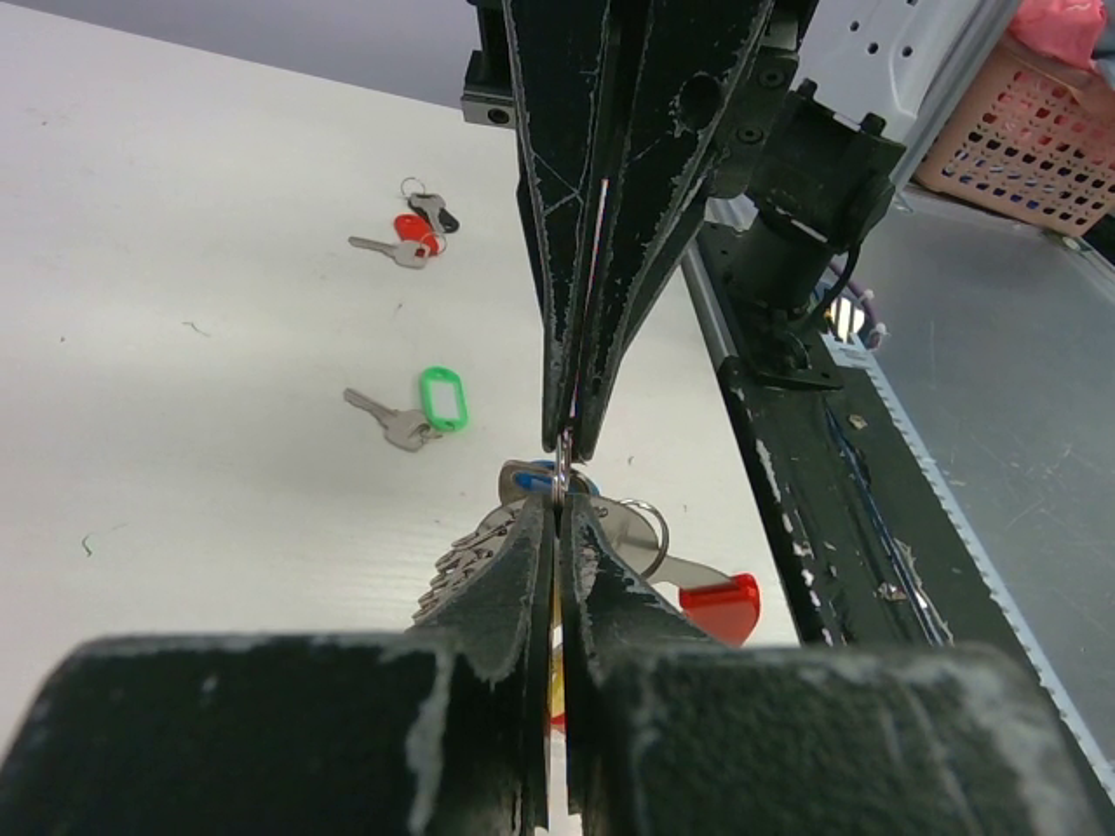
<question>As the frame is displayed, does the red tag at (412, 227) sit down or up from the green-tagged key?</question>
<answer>Up</answer>
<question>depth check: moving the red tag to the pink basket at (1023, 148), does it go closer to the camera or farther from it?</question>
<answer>Farther</answer>
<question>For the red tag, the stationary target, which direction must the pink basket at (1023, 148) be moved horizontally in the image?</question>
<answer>Left</answer>
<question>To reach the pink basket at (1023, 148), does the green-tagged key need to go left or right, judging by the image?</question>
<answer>Right</answer>
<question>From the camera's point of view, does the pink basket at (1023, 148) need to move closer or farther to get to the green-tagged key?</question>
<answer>Closer</answer>
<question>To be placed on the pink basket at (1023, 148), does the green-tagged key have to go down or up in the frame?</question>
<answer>Up</answer>
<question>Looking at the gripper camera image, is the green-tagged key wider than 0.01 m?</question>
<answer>Yes</answer>
